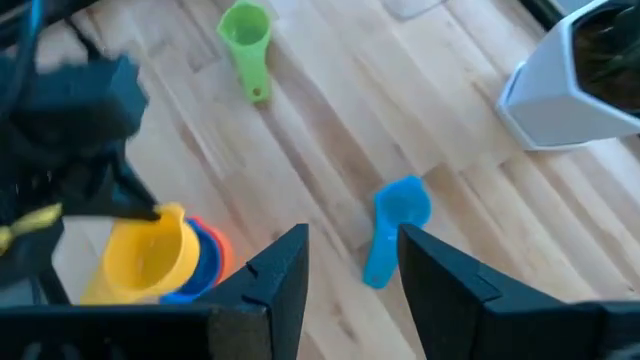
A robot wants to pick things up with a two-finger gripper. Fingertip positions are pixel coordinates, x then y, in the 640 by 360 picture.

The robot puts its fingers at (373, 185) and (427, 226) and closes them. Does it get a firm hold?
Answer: Yes

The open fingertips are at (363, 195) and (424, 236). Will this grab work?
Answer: Yes

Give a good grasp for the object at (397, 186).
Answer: [[362, 213], [400, 236]]

